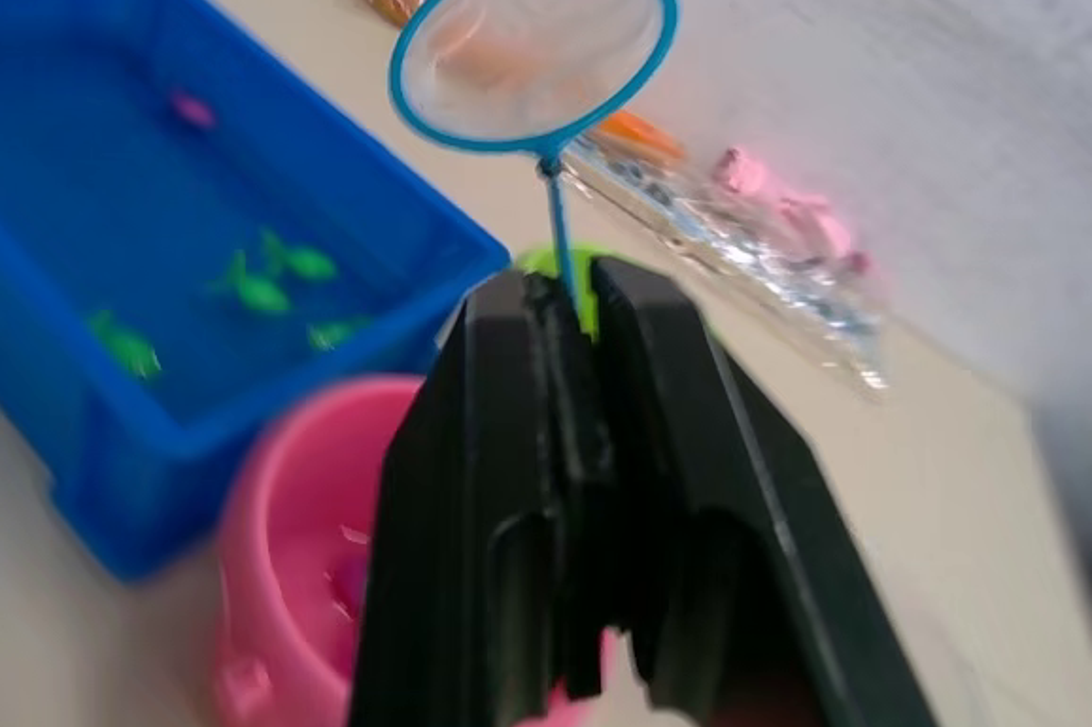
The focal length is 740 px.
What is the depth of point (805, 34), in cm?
66.3
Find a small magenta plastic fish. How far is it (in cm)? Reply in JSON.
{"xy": [257, 293], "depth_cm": 33.3}
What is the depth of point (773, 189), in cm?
67.9
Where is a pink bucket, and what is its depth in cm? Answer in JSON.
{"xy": [263, 667], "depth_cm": 18.5}
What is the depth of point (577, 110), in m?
0.178
